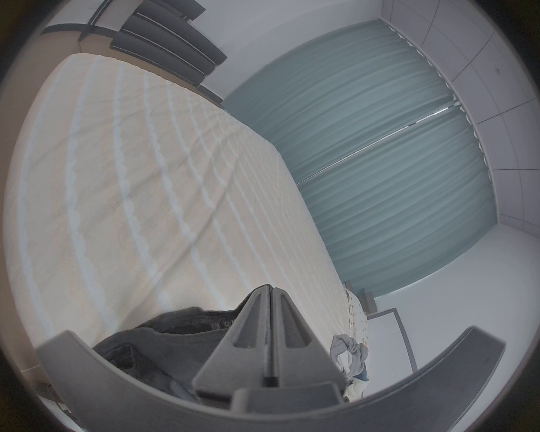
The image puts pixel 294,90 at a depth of 136.4 cm.
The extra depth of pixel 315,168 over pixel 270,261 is 109.6 cm.
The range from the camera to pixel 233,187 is 39.5 cm.
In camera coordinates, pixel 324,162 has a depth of 144.8 cm.
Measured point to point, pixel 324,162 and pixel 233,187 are 134.8 cm apart.
